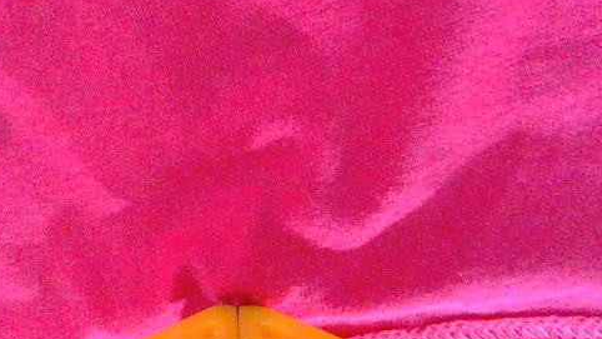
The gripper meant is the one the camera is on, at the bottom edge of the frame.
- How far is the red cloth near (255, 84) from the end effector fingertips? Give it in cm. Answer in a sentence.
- The distance separating the red cloth near (255, 84) from the fingertips is 4.7 cm.
